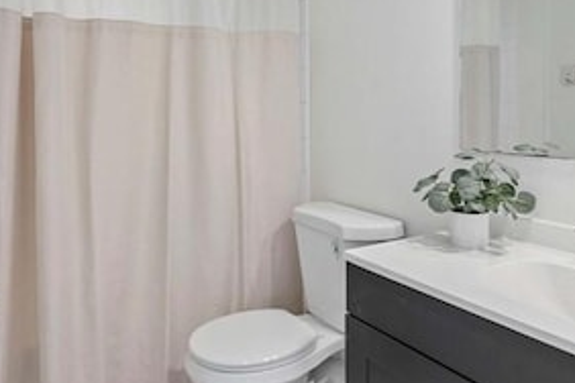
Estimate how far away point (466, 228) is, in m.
1.41
